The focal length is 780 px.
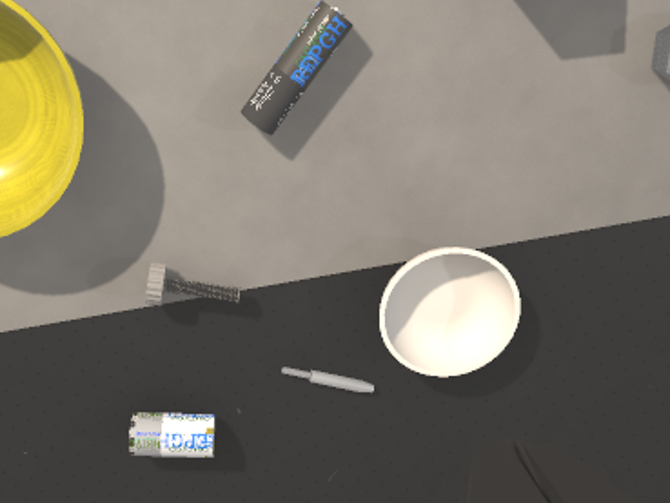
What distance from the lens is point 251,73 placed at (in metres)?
0.410

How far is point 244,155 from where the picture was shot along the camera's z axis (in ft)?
1.396

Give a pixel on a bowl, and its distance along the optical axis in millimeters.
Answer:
(449, 311), 468 millimeters

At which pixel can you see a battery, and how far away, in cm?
(296, 68), 39.1 cm

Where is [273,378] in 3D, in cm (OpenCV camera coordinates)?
(-3.9, 7.9, 47.8)

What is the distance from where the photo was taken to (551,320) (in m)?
0.483

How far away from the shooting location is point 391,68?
418 mm

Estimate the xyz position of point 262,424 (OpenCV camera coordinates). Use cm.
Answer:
(-4.6, 10.9, 48.9)

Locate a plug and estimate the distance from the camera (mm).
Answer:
(331,380), 475 mm

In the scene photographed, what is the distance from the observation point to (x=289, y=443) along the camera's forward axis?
0.496 metres

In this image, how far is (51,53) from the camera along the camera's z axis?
14.69 inches

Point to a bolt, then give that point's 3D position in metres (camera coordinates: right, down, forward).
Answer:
[182, 287], at (-0.086, 0.021, 0.434)

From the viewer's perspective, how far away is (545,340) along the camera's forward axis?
488 millimetres

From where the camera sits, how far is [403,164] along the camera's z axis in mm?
437
